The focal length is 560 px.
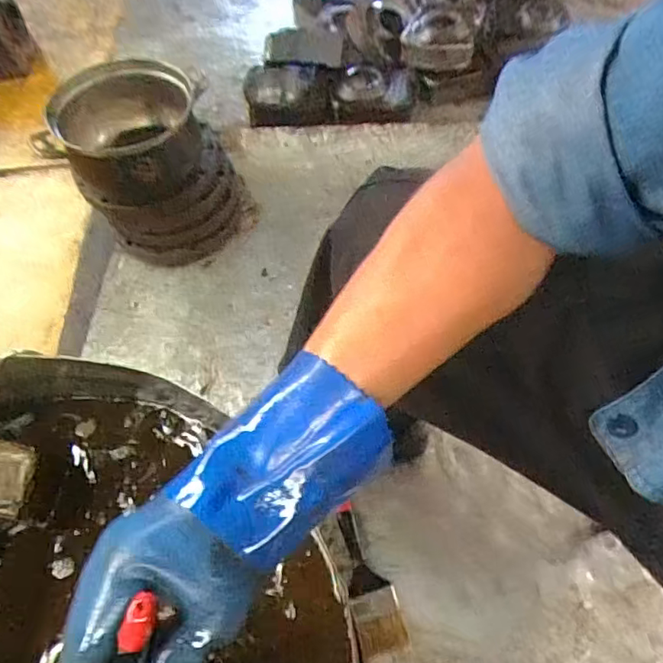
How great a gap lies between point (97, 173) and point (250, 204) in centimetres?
30.6

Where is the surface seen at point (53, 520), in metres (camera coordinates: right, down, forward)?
(-0.265, 0.180, 0.530)

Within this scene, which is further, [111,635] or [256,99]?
[256,99]

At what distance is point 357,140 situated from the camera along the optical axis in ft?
4.13

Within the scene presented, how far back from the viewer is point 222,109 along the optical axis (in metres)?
1.49

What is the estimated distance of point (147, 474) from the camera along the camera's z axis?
1.801ft

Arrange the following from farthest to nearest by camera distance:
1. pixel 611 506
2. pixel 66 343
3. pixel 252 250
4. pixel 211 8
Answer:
pixel 211 8 > pixel 252 250 > pixel 66 343 > pixel 611 506

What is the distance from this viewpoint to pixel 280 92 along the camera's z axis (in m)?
1.45

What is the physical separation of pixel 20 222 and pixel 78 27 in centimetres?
78.1

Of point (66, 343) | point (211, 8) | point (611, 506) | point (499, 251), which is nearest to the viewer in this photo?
point (499, 251)

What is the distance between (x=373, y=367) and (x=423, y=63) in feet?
4.15

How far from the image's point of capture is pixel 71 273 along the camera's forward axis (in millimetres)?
1121

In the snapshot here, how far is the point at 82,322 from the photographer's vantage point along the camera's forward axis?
3.419 feet

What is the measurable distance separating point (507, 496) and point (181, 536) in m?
0.65

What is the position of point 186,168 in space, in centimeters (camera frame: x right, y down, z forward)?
(-26.4, -29.8, 101.4)

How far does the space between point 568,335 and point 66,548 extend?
0.47 m

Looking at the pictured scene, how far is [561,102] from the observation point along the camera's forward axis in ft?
0.88

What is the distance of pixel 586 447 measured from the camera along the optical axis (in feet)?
1.43

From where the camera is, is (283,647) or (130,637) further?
(283,647)

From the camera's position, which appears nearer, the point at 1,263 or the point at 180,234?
the point at 180,234

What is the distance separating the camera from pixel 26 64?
1.56 metres

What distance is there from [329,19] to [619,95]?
5.247ft

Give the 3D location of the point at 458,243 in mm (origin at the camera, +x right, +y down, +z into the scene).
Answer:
(70, -48, 305)
